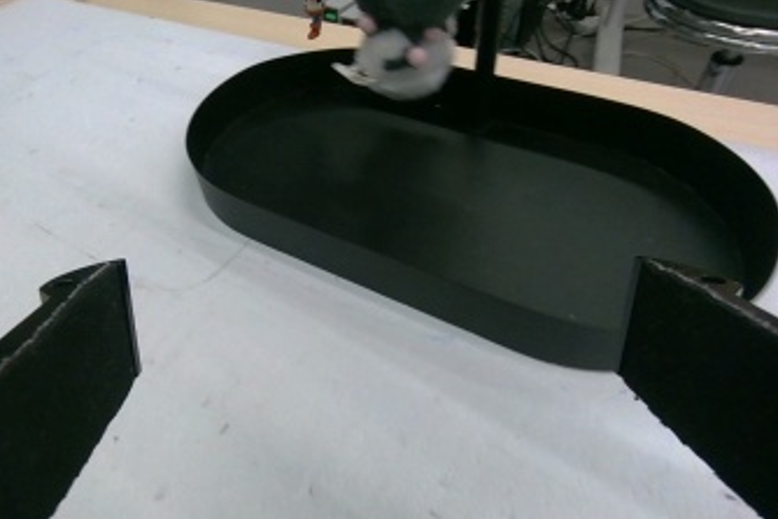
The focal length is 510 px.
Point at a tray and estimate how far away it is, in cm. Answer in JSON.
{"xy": [481, 198], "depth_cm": 27.3}
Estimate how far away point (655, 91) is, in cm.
35.9
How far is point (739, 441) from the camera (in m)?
0.071
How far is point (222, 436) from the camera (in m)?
0.200
